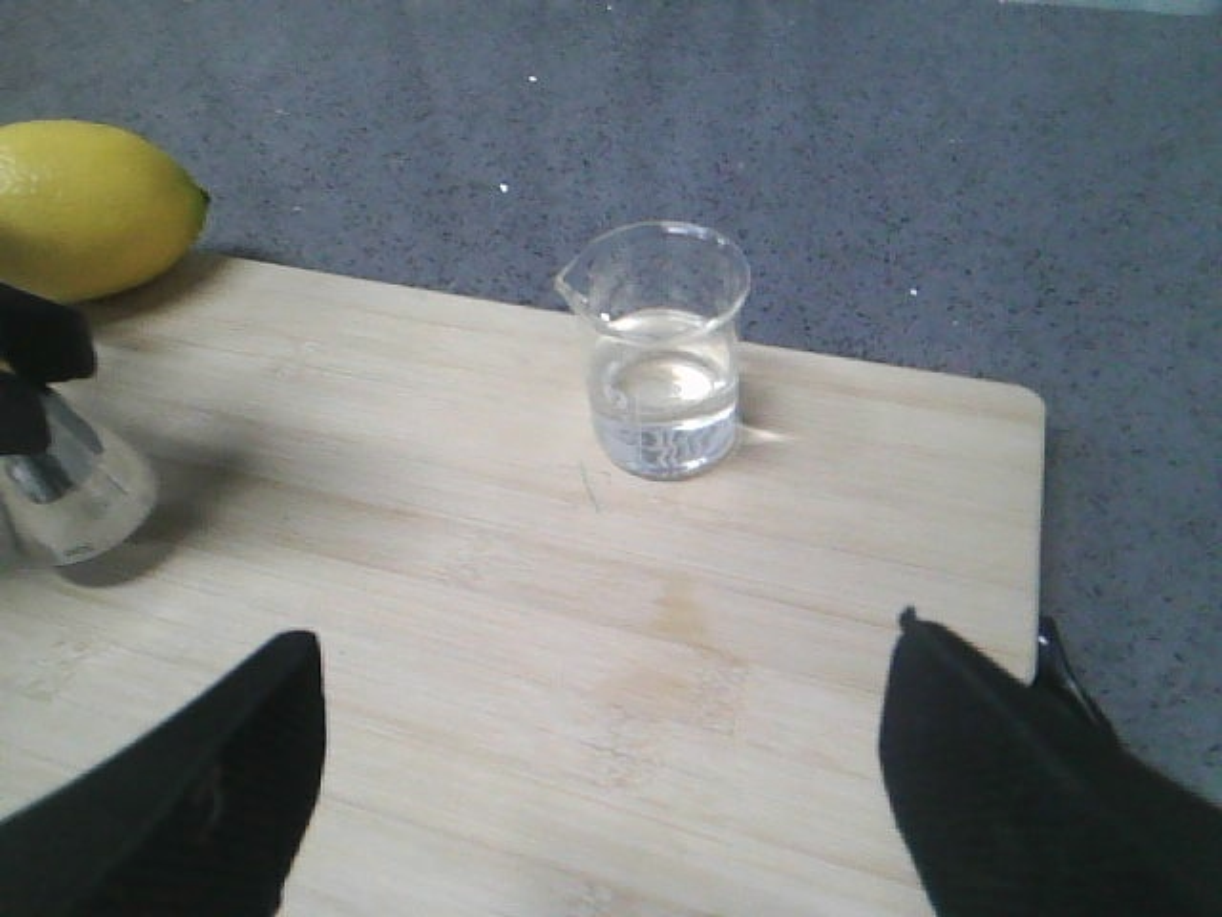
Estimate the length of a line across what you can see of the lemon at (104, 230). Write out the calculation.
Actual size: about 5.9 cm
Endpoints: (104, 125), (104, 295)
Apparent size = 295 - 125 = 170 px
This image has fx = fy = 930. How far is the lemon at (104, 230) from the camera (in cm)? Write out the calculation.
Depth = focal length * actual size / apparent size = 930 * 5.9 / 170 = 32.3 cm
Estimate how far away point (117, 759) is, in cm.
8.3
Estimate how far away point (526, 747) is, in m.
0.224
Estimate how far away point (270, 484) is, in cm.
28.8
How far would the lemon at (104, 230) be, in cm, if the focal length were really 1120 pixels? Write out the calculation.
Depth = focal length * actual size / apparent size = 1120 * 5.9 / 170 = 38.9 cm
